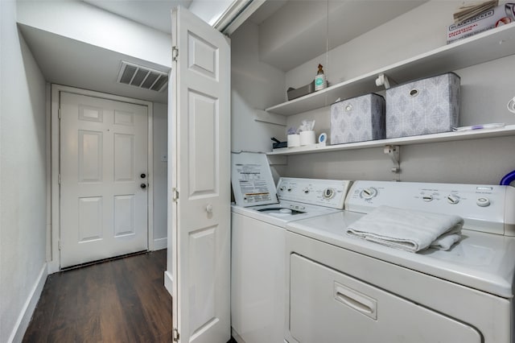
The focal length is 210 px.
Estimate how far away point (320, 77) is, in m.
1.562
